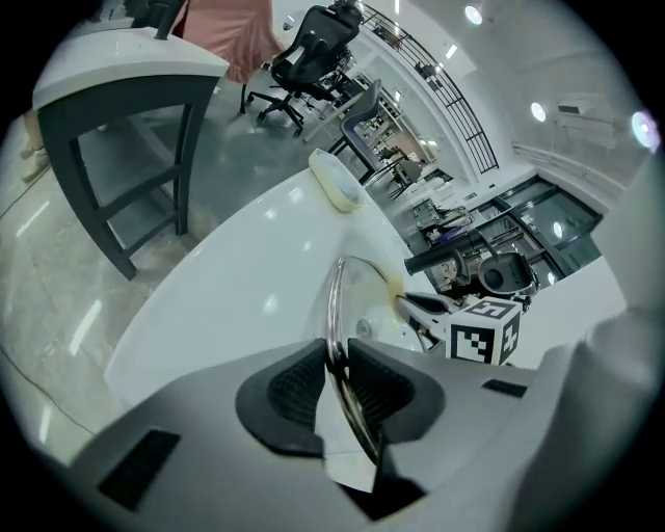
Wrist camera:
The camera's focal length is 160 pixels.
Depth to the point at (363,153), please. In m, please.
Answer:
About 0.878m
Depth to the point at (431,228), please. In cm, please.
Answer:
About 360.3cm
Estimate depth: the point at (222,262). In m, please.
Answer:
About 0.096m
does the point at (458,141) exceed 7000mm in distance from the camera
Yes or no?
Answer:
No
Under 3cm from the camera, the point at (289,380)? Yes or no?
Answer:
No
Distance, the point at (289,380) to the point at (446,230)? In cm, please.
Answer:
About 454.3cm
